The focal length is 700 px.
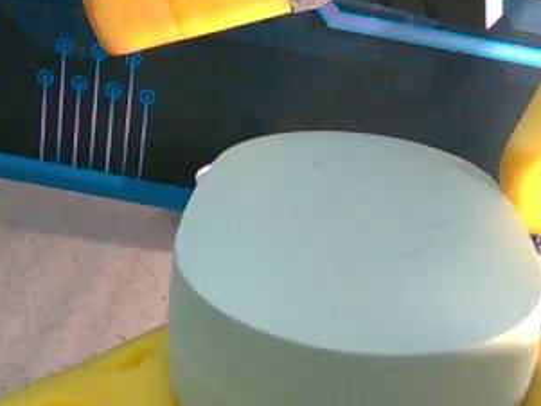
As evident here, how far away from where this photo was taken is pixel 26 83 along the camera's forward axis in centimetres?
76.0

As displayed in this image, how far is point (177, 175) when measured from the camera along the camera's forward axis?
0.78 m

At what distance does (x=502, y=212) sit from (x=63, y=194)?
67.8 centimetres

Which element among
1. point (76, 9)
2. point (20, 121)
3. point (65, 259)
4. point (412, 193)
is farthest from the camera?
point (20, 121)

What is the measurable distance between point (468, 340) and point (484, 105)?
26.66 inches

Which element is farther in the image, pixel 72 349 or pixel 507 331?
pixel 72 349

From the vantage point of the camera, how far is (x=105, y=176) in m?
0.79

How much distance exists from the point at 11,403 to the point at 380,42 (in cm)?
64.9

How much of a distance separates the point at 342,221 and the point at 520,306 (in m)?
0.02

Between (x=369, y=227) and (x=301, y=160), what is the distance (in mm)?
18

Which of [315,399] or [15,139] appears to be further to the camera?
[15,139]

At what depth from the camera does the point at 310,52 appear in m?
0.70

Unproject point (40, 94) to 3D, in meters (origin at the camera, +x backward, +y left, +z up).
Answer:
(-0.762, 0.243, 0.117)

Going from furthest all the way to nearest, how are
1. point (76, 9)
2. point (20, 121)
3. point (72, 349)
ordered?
1. point (20, 121)
2. point (76, 9)
3. point (72, 349)

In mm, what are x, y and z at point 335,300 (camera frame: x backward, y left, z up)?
(-64, -6, -9)

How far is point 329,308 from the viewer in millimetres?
63

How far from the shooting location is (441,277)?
2.73 inches

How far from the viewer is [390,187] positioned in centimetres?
8.6

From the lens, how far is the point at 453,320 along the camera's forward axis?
63mm

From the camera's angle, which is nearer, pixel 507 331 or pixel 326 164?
pixel 507 331

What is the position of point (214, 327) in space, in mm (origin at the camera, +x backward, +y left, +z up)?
(-66, 5, -11)

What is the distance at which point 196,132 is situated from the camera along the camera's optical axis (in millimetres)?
755

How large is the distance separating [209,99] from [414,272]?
68.1 cm
